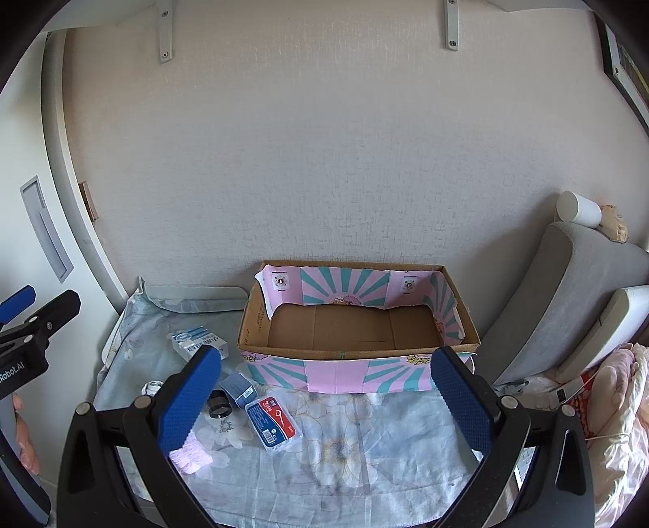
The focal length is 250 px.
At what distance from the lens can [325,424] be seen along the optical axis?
1.024 feet

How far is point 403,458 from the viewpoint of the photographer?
260 millimetres

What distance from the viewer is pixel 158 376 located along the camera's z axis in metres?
0.353

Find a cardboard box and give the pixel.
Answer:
[357,364]

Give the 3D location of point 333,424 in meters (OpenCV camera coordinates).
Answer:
(0.013, 0.217, 0.312)

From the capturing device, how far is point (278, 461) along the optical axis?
0.871 ft

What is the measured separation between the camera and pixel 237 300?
0.455 m

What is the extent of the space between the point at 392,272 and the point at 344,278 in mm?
79

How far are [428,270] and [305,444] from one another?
0.335 meters

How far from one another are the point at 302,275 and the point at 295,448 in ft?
0.882

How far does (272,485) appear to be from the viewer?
0.236 m

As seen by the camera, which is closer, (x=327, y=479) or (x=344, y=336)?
(x=327, y=479)

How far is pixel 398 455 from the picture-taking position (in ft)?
0.869

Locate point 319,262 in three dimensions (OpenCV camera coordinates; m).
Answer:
(-0.007, -0.018, 0.394)

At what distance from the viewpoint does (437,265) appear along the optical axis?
39.3 cm

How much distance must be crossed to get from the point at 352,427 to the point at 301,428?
0.238ft

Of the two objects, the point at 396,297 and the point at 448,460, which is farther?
the point at 396,297
